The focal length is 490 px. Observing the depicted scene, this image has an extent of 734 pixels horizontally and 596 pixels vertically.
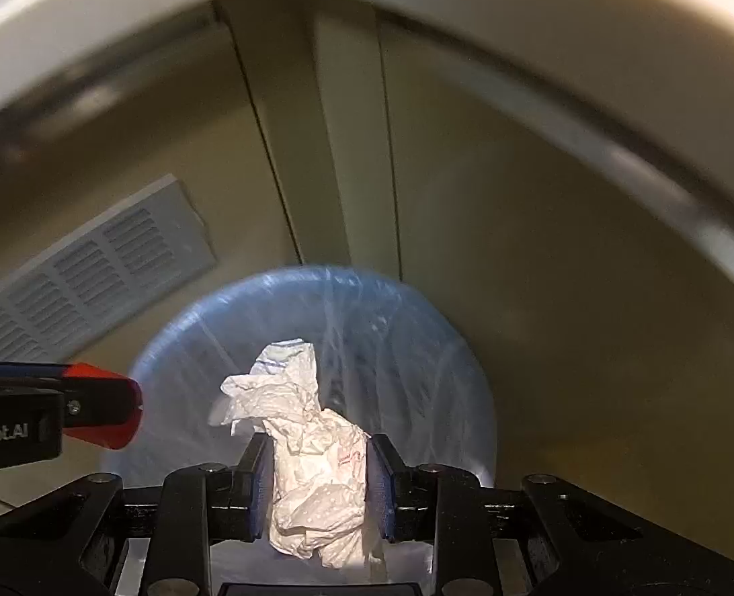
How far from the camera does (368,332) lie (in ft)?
1.159

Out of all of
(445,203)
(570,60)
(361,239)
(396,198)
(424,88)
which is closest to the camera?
(570,60)

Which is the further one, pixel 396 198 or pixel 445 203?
pixel 396 198

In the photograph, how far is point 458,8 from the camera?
0.399 ft

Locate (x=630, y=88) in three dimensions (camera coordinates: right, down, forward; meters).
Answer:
(0.057, -0.045, 0.091)

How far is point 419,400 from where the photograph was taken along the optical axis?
341 mm

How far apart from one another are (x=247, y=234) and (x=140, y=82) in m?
0.138

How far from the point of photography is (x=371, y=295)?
0.338 meters

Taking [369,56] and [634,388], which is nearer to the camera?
[634,388]

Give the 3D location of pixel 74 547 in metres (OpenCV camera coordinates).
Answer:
(-0.041, 0.036, 0.057)

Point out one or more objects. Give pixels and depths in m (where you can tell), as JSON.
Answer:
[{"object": "red cap", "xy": [108, 435]}, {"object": "crumpled white paper wad", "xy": [311, 458], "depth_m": 0.129}]

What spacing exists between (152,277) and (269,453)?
0.233 meters

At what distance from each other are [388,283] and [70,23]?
249mm

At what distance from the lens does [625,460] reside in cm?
19.3

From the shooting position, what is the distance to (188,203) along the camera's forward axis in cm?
29.3

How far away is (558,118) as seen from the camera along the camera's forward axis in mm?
137

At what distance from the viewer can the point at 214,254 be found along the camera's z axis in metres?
0.332

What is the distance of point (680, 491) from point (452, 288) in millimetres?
165
